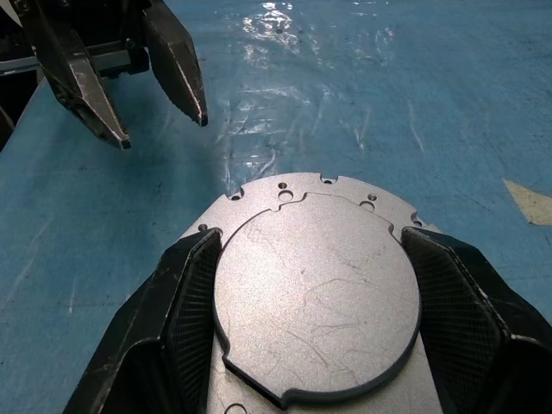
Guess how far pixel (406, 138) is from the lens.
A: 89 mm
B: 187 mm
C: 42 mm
B: 187 mm
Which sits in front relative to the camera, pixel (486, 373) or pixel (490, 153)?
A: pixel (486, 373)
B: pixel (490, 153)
A: pixel (486, 373)
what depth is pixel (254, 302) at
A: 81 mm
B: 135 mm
A: 81 mm
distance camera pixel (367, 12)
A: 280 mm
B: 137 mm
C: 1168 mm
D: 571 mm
A: 280 mm
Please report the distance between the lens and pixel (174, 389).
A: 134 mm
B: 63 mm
B: 63 mm
